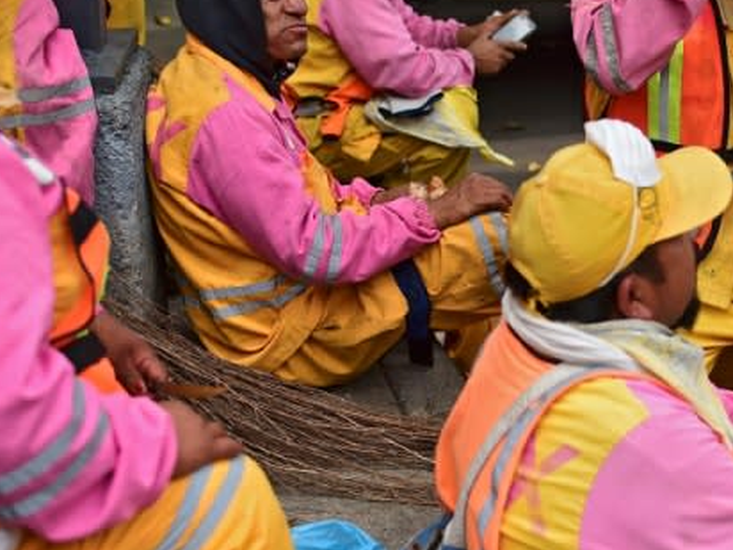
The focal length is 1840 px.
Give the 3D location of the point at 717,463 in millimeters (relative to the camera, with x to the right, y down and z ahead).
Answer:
(497, 267, 2619)

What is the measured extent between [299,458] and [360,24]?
1.64 meters

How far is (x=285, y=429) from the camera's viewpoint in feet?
13.8

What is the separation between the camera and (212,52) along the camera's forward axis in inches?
169

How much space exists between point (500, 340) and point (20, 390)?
3.06ft

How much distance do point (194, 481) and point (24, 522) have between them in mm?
299

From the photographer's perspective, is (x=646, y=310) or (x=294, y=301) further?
(x=294, y=301)

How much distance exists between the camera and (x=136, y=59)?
15.4 ft

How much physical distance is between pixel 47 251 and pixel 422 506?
6.25 feet

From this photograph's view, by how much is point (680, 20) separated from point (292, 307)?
122cm

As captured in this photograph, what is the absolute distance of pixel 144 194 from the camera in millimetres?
4427

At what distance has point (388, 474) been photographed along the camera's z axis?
417 cm

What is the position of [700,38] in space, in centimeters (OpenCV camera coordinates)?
(70, -49, 383)

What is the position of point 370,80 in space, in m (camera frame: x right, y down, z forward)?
(0.01, -0.58, 5.44)

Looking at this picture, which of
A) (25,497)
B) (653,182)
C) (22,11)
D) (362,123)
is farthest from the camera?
(362,123)

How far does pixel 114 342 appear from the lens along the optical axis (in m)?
3.10

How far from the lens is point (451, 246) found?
442 centimetres

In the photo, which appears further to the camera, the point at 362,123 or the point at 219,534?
the point at 362,123

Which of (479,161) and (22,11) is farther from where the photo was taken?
(479,161)

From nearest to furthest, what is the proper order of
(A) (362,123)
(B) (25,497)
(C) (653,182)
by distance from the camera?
(B) (25,497)
(C) (653,182)
(A) (362,123)

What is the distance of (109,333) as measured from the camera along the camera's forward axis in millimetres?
3114

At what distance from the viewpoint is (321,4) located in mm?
5421

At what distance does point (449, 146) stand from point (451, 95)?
200 mm
